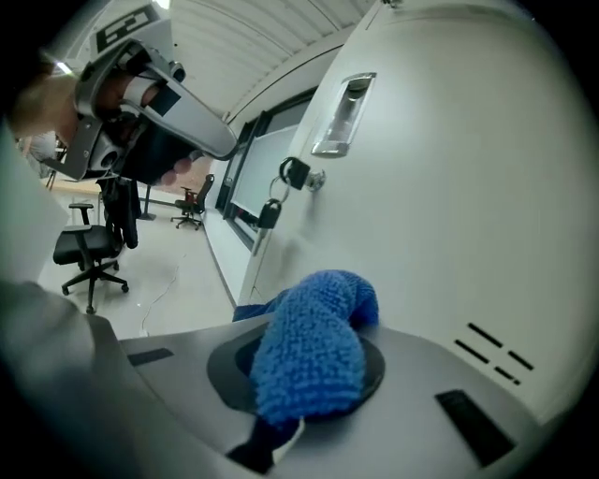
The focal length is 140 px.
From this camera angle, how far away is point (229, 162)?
2816 mm

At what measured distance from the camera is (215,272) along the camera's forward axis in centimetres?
147.5

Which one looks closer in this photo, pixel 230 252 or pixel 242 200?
pixel 230 252

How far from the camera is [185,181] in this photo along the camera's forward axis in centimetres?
311.9

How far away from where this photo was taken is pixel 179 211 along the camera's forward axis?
257.4 centimetres

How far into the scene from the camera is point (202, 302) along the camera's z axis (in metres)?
1.04

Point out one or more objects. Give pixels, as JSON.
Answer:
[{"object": "handle", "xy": [343, 117]}, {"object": "hanging tag", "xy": [280, 186]}, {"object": "cloth", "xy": [314, 352]}, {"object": "door", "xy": [449, 186]}]

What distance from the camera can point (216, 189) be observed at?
116.50 inches

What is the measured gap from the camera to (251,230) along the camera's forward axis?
210.7cm

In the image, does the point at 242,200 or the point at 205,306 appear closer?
the point at 205,306

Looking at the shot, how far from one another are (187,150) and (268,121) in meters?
2.92

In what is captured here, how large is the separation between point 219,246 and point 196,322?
120.1 centimetres

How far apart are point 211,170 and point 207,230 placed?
188.5cm

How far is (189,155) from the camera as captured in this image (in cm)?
9.7

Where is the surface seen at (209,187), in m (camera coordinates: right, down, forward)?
(-1.862, -1.035, 2.504)

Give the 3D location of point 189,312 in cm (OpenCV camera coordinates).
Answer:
(-90.6, 60.2, 90.2)

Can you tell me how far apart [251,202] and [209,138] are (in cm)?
200.9

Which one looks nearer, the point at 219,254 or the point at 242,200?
the point at 219,254
